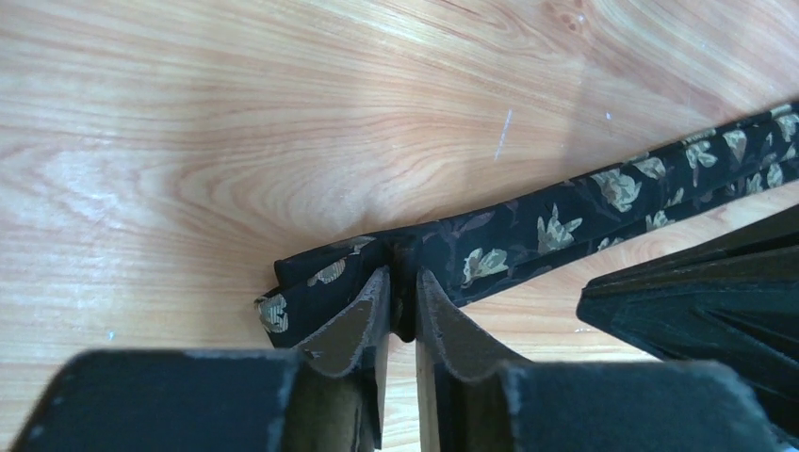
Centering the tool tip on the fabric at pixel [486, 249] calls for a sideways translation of 3.5 centimeters to the right.
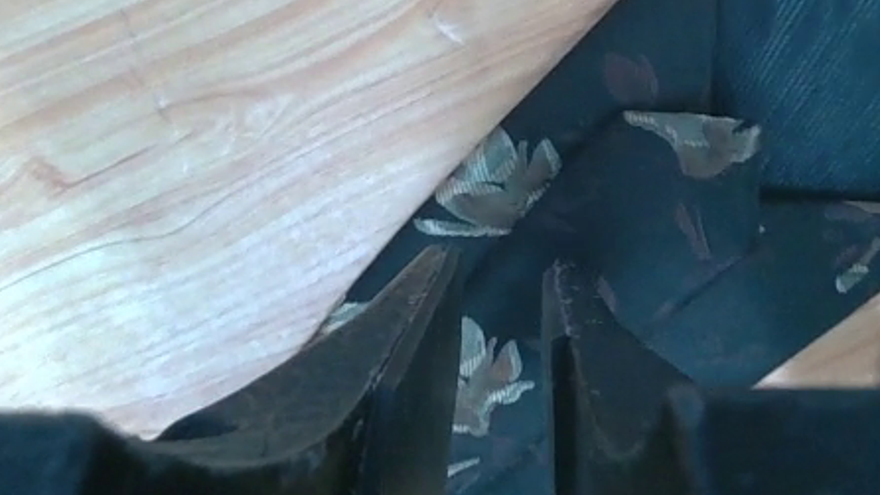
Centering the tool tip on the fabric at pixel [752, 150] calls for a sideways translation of 4.7 centimeters to the right.
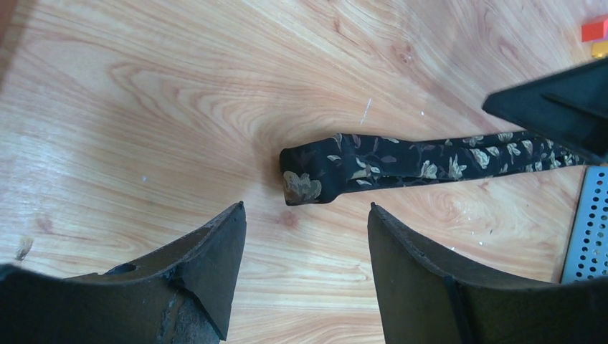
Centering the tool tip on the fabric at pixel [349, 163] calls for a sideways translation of 2.8 centimeters to the right.
